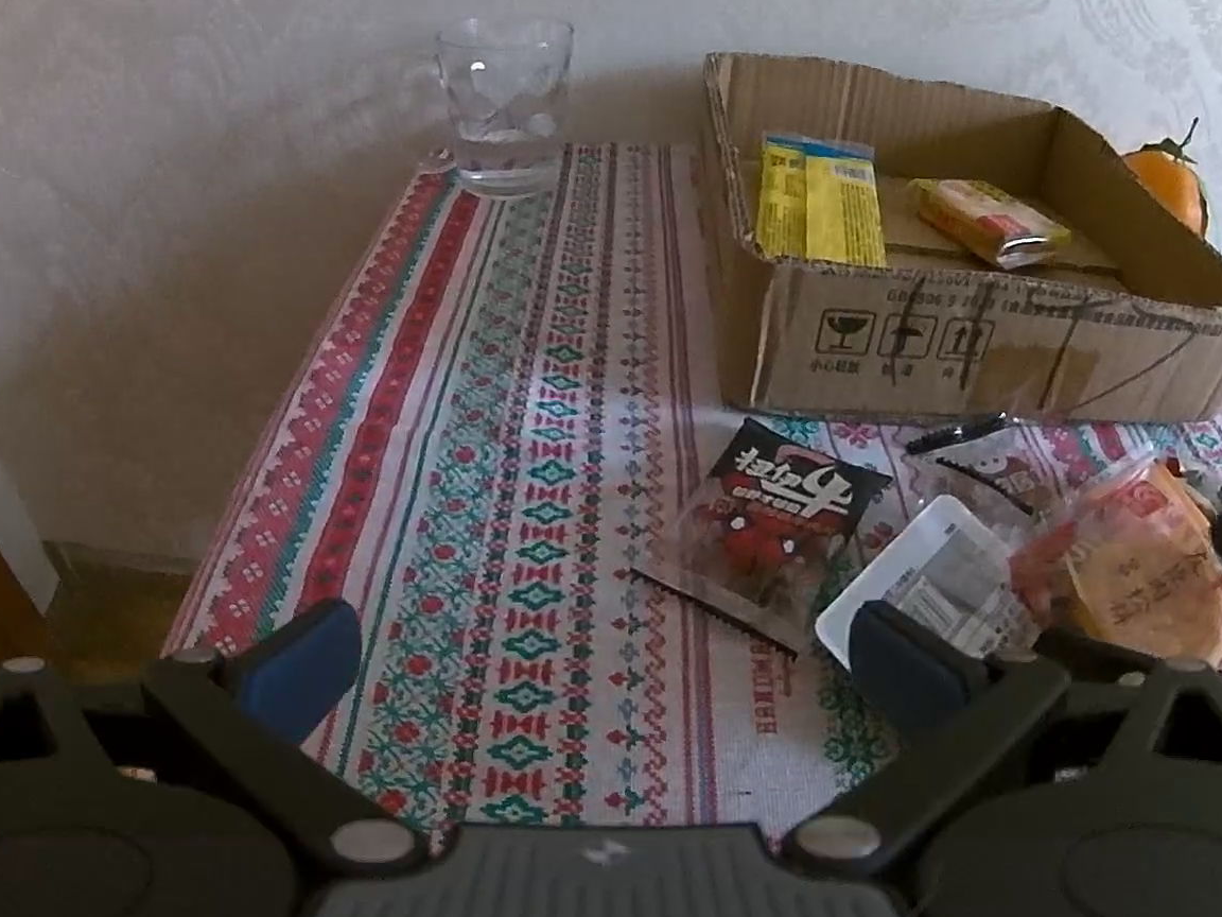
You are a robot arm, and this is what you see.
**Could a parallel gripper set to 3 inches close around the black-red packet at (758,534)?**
yes

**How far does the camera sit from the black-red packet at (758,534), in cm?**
23.8 centimeters

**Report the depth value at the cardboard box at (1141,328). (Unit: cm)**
26.5 centimeters

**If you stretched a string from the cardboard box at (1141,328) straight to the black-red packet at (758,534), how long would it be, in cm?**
18.5 centimeters

